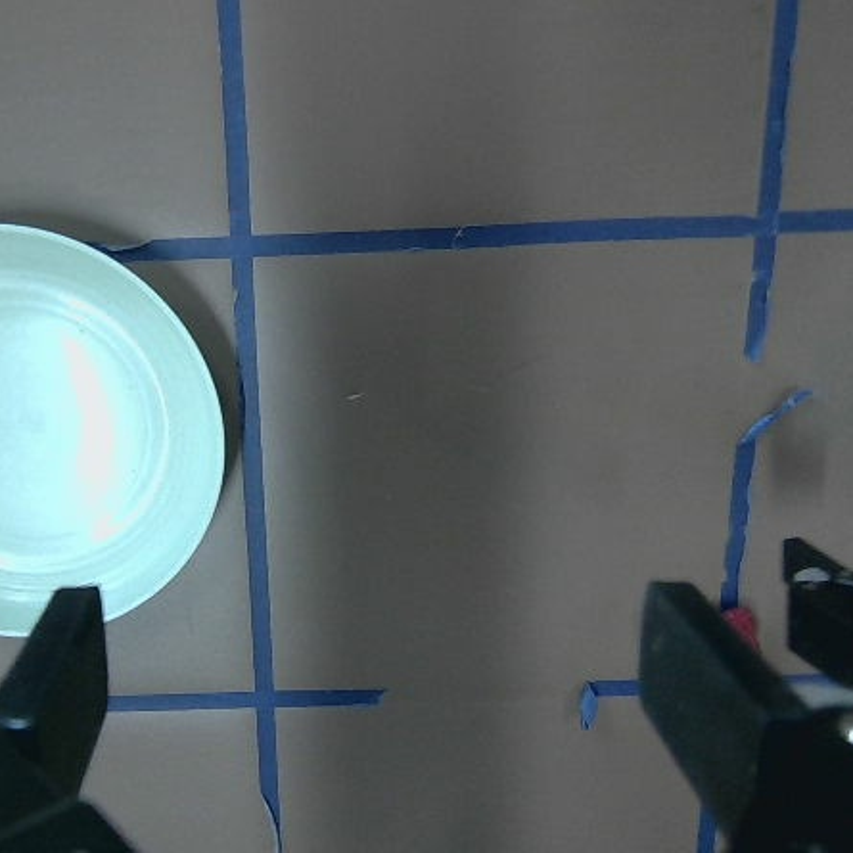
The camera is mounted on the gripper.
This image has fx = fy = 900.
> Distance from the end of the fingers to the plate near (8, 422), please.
30.9 cm.
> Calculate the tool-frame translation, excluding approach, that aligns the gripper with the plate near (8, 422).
Left 15.9 cm, then down 3.2 cm.
